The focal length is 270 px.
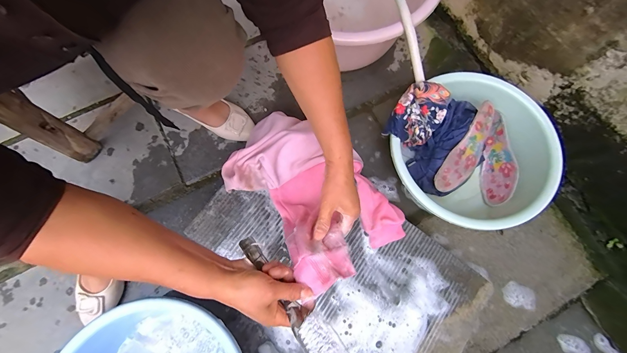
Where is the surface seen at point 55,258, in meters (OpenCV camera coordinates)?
(-0.267, 0.084, 0.276)

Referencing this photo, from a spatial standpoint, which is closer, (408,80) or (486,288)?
(486,288)

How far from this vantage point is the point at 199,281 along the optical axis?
31.8 cm

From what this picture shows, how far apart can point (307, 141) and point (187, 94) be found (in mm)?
291

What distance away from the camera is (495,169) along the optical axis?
0.661 meters

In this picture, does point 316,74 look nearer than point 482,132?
Yes

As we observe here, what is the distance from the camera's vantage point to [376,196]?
0.580 metres

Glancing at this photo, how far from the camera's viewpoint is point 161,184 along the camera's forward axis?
0.657 meters

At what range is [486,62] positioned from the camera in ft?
2.432

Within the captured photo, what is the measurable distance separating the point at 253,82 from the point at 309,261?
1.829 ft

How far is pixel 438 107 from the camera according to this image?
1.830 feet

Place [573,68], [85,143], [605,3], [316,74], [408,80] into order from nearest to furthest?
[316,74] < [605,3] < [573,68] < [85,143] < [408,80]

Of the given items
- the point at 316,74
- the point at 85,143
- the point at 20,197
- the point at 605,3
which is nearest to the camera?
the point at 20,197

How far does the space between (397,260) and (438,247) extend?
10.2 centimetres

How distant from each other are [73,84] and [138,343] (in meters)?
0.690

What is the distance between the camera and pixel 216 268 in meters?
0.339

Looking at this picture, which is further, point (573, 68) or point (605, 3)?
point (573, 68)

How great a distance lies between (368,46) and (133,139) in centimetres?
62.6

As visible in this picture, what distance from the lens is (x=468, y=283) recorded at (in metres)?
0.580

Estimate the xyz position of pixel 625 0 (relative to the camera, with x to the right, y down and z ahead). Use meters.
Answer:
(0.540, -0.305, 0.462)

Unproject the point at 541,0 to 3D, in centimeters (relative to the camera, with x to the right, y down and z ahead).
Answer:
(48.4, -37.4, 56.6)

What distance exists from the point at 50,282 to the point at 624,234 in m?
1.330

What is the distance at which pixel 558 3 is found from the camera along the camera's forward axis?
0.541 metres
